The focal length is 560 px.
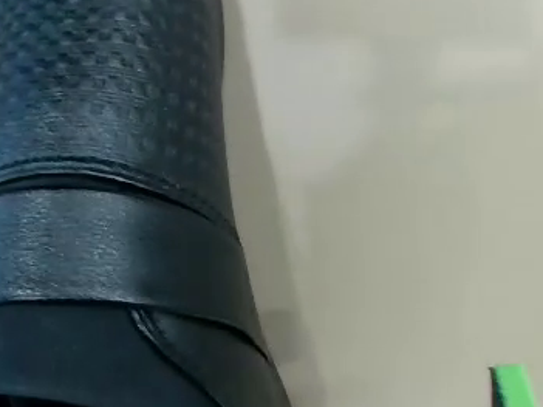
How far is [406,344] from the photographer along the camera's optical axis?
0.197m

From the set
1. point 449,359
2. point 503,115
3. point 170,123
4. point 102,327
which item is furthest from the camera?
point 449,359

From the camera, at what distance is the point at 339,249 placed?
0.621ft

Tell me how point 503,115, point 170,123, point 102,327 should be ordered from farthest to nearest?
point 503,115, point 170,123, point 102,327

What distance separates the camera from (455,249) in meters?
0.186

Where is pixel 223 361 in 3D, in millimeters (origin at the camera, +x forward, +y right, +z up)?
(115, -11, -33)

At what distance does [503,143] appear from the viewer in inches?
6.88

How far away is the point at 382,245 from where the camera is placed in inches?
7.39

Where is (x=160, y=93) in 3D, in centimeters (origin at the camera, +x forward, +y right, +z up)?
(12.3, -2.5, 2.5)

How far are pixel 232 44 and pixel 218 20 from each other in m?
0.021

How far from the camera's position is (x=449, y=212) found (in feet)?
0.599

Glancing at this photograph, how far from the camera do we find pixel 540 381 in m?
0.198

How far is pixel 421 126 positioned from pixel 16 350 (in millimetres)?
136

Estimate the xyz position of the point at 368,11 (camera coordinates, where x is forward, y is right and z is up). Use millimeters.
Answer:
(168, 29, 61)

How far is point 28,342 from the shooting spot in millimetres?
97

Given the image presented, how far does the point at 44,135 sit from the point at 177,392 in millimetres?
61

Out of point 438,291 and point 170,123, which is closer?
point 170,123

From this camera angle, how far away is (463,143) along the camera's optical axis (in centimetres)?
17.6

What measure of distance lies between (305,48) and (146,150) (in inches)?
2.97

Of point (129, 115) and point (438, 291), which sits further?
point (438, 291)

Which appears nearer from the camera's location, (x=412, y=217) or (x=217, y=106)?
(x=217, y=106)

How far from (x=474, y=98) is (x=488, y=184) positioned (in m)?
0.030

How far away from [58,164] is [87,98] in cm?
1.6
